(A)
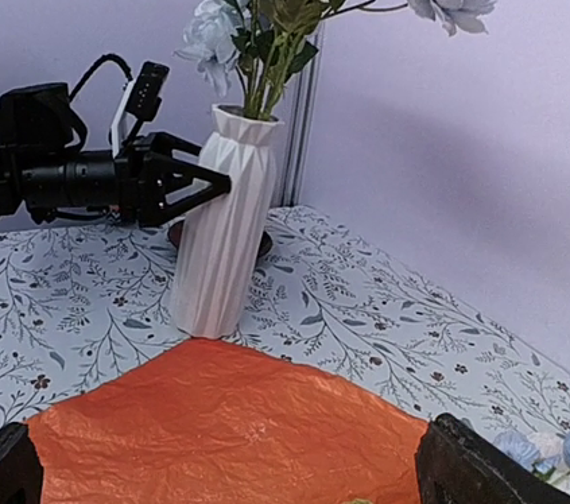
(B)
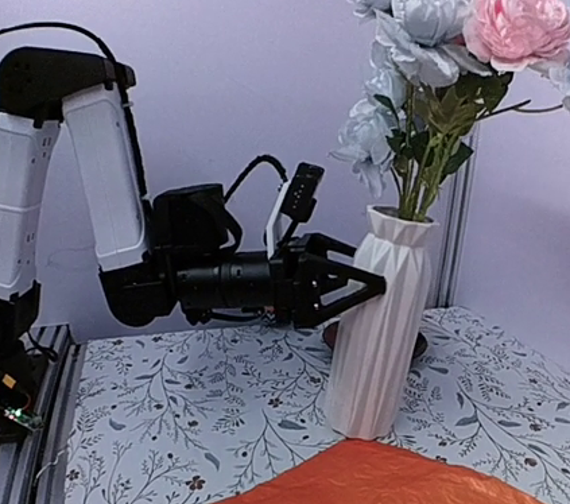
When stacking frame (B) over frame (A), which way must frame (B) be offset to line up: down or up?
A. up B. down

A

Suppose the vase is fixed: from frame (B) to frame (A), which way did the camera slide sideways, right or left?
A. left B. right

B

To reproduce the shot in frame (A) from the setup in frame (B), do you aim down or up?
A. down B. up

A

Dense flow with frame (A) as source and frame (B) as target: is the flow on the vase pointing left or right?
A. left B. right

B

